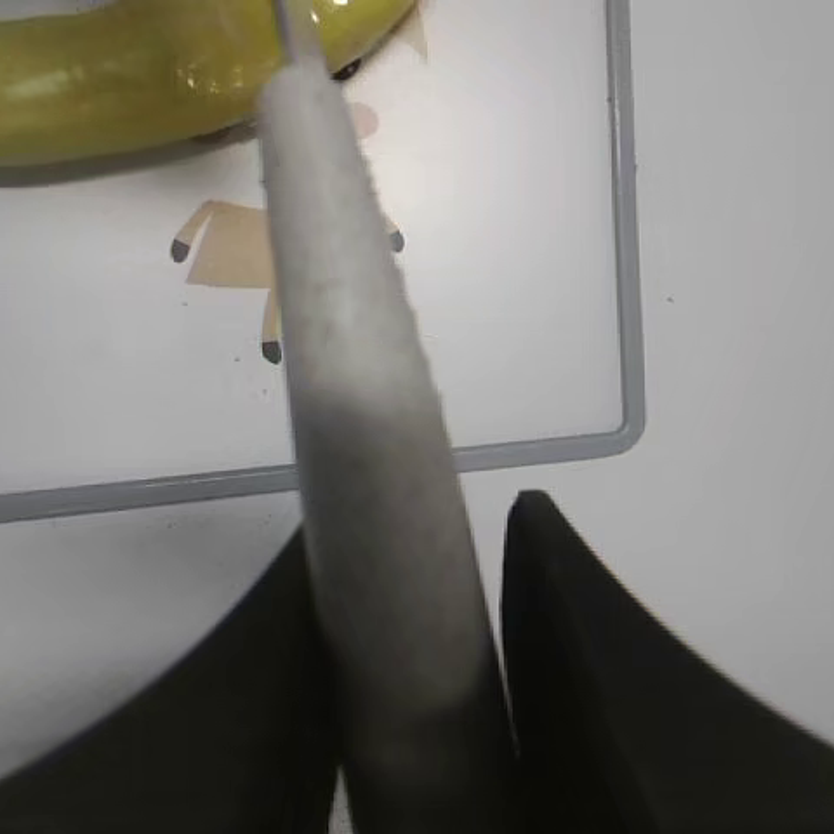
In the wrist view, how should the gripper be shifted to sit in line with the banana @ (92, 72)?
0.081 meters to the left; 0.056 meters up
If the end effector travels 0.07 meters straight along where it's pointed, does it stop short of the banana @ (92, 72)? Reply YES or NO.
YES
